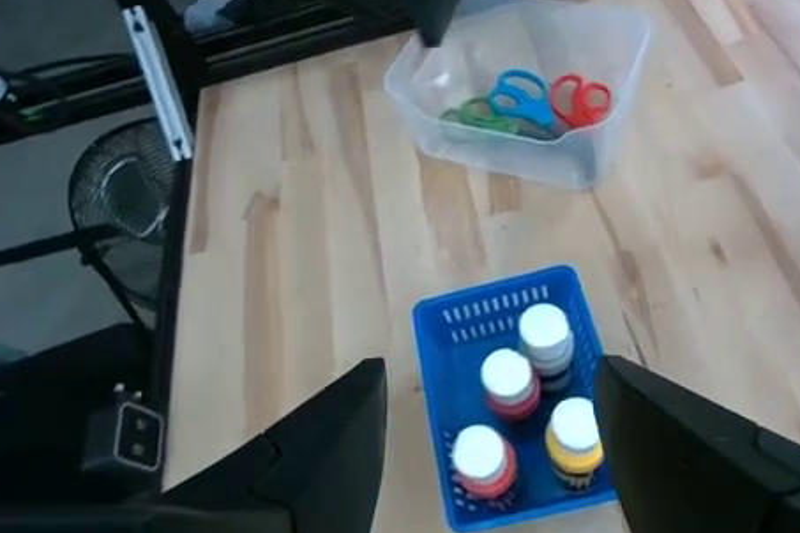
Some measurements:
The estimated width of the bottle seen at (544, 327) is 3.0 centimeters.
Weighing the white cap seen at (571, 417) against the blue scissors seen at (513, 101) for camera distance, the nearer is the white cap.
